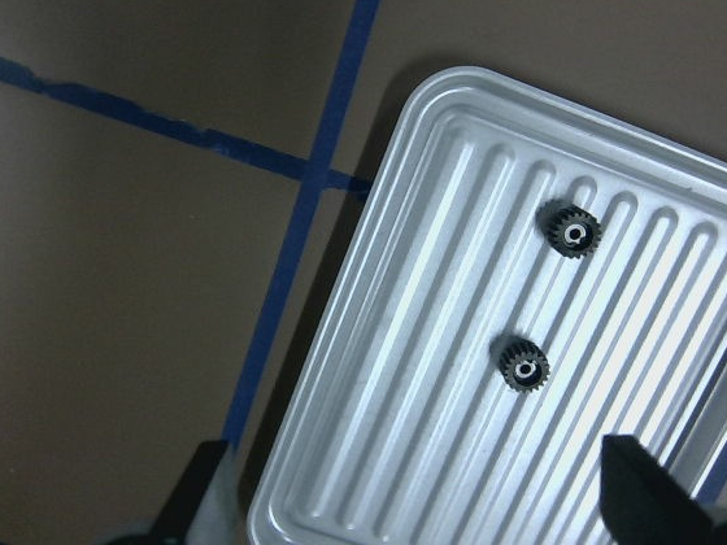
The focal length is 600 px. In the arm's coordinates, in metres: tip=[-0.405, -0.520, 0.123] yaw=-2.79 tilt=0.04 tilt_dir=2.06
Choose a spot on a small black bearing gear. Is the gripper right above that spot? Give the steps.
Small black bearing gear: pixel (523, 363)
Where the gripper would land: (393, 318)
Gap right in the image ≈ 0.061 m
Gap up in the image ≈ -0.022 m
Image right, in the arm's axes = (cos(yaw), sin(yaw)) = (cos(-2.79), sin(-2.79)) = (-0.939, -0.344)
Image up, in the arm's axes = (-sin(yaw), cos(yaw)) = (0.344, -0.939)
Move = gap right × image right + gap up × image up = 0.061 × (-0.939, -0.344) + (-0.022) × (0.344, -0.939) = (-0.065, 0.000) m
Goal = tip + move = (-0.405, -0.520) + (-0.065, 0.000) = (-0.470, -0.520) m
Distance to move = √((-0.065)² + 0.000²) = 0.065 m
Lined up (within 0.02 m)? 0.065 ≥ 0.02, so no
